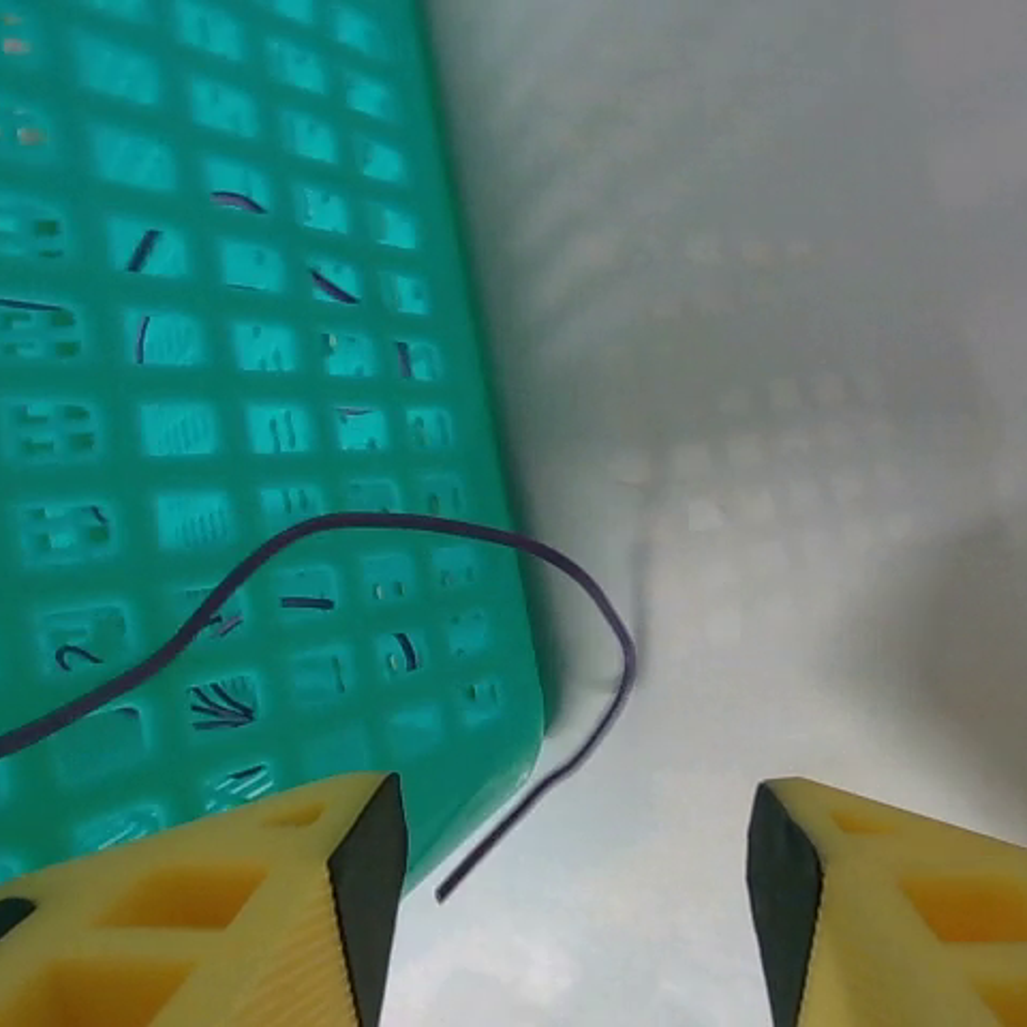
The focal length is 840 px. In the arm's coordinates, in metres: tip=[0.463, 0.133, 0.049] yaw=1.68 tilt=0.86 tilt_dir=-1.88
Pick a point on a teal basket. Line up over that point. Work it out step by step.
Teal basket: pixel (142, 322)
Going straight down, the gripper lands at: (755, 731)
Gap right in the picture ≈ -0.052 m
Gap up in the picture ≈ 0.055 m
Picture right, in the arm's axes = (cos(yaw), sin(yaw)) = (cos(1.68), sin(1.68)) = (-0.109, 0.994)
Picture up, in the arm's axes = (-sin(yaw), cos(yaw)) = (-0.994, -0.109)
Move = gap right * picture right + gap up * picture up = -0.052 * (-0.109, 0.994) + 0.055 * (-0.994, -0.109) = (-0.049, -0.058) m
Target = tip + move = (0.463, 0.133) + (-0.049, -0.058) = (0.414, 0.075) m
Distance to move = sqrt((-0.049)^2 + (-0.058)^2) = 0.076 m
Lined up before the move (within 0.02 m)? 0.076 >= 0.02, so no
